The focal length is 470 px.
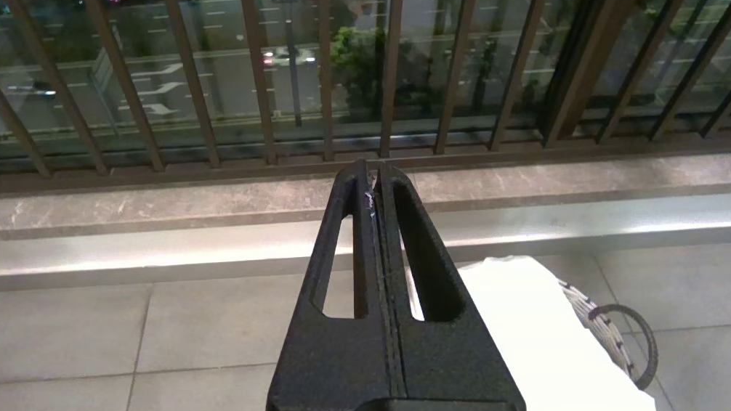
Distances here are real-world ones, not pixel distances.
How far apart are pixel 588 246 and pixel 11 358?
146.5cm

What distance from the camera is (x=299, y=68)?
0.91 metres

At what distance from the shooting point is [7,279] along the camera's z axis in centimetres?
113.2

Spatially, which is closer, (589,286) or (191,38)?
(191,38)

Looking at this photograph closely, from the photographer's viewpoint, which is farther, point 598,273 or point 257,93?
point 598,273

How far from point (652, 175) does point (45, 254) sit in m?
1.45

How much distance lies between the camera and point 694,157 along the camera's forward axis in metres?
1.17

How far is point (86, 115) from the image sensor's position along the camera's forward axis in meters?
0.92

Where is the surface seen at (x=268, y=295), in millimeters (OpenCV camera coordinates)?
(-248, 228, 1198)

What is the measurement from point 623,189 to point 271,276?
86.3 centimetres

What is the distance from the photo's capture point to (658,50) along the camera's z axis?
0.98 m

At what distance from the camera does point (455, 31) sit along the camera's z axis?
0.89m

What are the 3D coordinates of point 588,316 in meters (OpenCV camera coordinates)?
(0.383, 0.191, 0.853)

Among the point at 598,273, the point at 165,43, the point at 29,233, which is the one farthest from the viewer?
the point at 598,273

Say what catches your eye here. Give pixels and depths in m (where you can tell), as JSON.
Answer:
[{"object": "laundry basket", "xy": [612, 324]}, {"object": "white cloth", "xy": [540, 338], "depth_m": 0.815}]

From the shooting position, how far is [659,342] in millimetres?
1175

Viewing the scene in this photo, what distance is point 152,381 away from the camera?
3.454 ft

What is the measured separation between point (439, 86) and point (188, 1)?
1.672 feet
